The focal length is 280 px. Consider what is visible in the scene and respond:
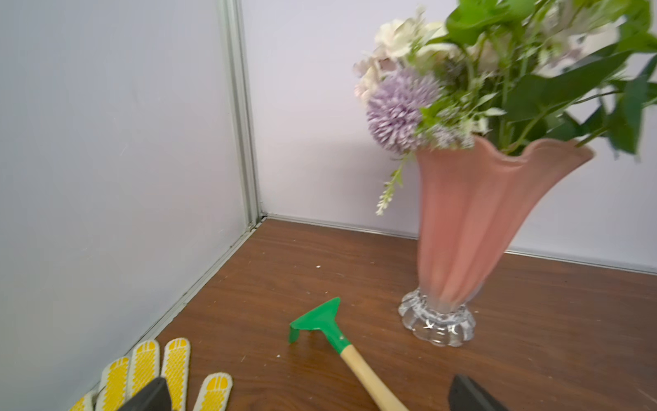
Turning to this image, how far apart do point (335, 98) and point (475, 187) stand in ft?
1.108

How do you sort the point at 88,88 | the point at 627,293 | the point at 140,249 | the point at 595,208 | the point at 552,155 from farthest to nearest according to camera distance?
the point at 595,208 > the point at 627,293 > the point at 140,249 > the point at 88,88 > the point at 552,155

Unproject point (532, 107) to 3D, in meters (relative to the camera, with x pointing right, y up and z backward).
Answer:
(0.150, 0.067, -0.226)

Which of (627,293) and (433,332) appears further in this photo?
(627,293)

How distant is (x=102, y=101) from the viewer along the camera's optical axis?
0.299m

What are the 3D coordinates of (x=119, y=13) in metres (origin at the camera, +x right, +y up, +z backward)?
(-0.241, 0.205, -0.314)

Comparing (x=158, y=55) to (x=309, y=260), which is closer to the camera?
(x=158, y=55)

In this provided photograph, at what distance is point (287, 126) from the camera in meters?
0.576

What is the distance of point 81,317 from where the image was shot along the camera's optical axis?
28.8cm

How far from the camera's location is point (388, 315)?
0.376 meters

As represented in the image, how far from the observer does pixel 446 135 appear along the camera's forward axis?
0.742 feet

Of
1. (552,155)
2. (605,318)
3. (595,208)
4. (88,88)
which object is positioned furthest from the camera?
(595,208)

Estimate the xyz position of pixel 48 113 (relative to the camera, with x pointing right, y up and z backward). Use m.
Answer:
(-0.271, 0.083, -0.251)

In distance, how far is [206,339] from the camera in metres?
0.319

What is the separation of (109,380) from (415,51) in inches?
16.02

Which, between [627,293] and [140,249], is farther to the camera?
[627,293]

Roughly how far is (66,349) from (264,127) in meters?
0.463

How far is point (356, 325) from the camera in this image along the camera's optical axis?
1.175ft

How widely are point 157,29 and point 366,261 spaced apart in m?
0.439

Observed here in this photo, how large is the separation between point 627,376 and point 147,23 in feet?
2.241

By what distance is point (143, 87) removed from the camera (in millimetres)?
348

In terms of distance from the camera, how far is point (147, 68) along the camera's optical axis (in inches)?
13.90

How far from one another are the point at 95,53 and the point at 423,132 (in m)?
0.347
